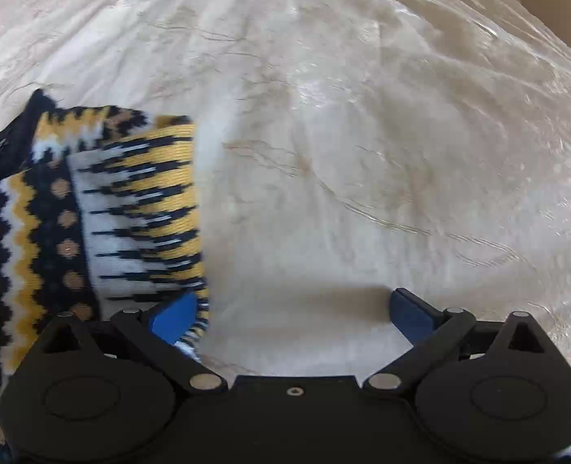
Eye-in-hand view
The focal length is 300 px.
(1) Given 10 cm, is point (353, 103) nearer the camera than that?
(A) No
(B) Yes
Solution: A
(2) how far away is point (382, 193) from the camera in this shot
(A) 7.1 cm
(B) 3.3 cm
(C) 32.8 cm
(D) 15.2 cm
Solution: D
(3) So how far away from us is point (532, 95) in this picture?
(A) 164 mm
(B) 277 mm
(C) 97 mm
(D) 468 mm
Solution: A
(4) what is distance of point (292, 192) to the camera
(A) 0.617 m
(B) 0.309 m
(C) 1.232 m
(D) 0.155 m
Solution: D
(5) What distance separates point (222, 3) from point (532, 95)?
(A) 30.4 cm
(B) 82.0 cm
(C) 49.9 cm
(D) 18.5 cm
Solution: A
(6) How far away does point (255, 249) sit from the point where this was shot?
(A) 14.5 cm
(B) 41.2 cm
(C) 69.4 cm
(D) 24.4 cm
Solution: A
